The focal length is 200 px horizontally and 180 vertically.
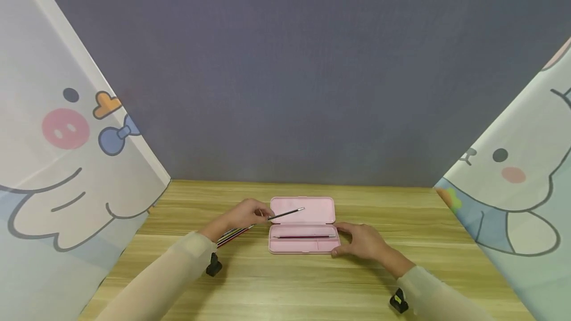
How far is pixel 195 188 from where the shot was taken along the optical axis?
0.72 meters

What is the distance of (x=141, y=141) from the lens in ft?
1.94

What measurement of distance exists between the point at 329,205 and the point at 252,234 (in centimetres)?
25.3

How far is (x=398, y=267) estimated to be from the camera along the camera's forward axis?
0.42 meters

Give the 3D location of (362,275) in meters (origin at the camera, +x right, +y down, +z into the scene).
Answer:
(0.190, 0.322, 0.508)

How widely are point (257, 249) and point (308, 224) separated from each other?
16.6 cm

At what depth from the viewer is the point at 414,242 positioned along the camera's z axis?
0.58m

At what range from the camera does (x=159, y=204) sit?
663mm

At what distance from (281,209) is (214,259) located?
23.5 centimetres

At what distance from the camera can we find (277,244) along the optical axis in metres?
0.57

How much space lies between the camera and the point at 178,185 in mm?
736

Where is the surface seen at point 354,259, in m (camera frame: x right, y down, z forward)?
(0.180, 0.294, 0.541)

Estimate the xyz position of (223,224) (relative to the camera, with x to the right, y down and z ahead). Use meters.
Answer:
(-0.145, 0.162, 0.455)

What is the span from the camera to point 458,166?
664 millimetres

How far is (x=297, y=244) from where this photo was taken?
0.57 meters
